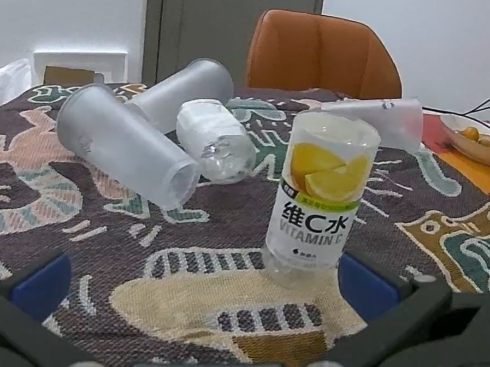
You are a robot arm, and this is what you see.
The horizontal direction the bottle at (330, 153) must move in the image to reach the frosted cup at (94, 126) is left.
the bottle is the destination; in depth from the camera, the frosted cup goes closer
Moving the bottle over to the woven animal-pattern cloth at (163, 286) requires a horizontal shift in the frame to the left.
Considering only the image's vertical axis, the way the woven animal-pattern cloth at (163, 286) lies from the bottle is down.
